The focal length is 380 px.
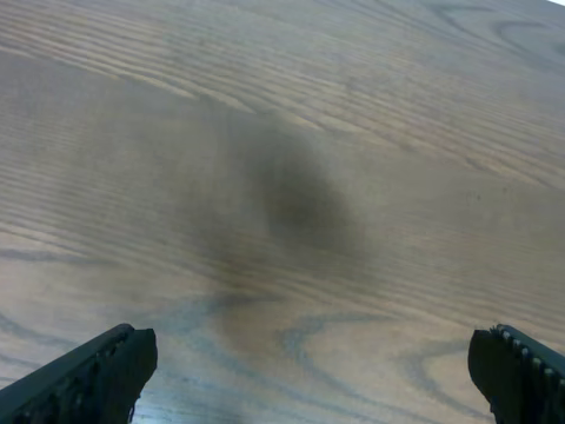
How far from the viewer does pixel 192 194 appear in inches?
14.15

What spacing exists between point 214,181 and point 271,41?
19.1 centimetres

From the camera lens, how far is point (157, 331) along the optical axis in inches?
12.25

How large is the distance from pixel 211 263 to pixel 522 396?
0.283 m

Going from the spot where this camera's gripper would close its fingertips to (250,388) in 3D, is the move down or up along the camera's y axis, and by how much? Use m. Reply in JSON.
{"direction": "down", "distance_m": 0.105}

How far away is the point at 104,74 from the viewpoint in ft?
1.303

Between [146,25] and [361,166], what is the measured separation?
281 millimetres

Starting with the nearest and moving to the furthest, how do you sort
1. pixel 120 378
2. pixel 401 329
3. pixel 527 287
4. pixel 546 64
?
pixel 120 378 < pixel 401 329 < pixel 527 287 < pixel 546 64

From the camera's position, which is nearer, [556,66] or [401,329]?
[401,329]

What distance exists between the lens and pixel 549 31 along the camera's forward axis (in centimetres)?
52.4

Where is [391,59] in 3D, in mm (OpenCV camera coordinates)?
(134, -187, 458)

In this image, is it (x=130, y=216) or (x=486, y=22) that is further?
(x=486, y=22)

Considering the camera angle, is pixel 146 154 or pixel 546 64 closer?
pixel 146 154

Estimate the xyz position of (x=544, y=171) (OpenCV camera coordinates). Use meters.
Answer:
(0.311, -0.048, 0.425)

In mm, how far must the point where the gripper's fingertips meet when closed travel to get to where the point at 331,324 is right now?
246

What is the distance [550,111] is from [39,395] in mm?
576

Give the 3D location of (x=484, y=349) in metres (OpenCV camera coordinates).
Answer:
(0.053, 0.036, 0.096)

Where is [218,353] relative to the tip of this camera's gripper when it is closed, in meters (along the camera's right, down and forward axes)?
(-0.058, 0.080, 0.216)

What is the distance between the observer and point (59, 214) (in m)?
0.338

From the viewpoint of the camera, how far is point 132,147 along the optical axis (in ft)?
1.214

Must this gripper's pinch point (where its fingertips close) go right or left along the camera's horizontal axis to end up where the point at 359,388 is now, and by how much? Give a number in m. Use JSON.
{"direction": "right", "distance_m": 0.057}

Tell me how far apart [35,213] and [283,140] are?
0.744 ft

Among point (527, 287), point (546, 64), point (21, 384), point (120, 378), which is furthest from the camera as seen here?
point (546, 64)

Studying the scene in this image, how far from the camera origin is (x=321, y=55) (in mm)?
446

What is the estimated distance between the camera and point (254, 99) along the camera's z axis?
0.409 metres

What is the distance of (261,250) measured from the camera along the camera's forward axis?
0.348 meters

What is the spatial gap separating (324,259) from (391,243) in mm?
70
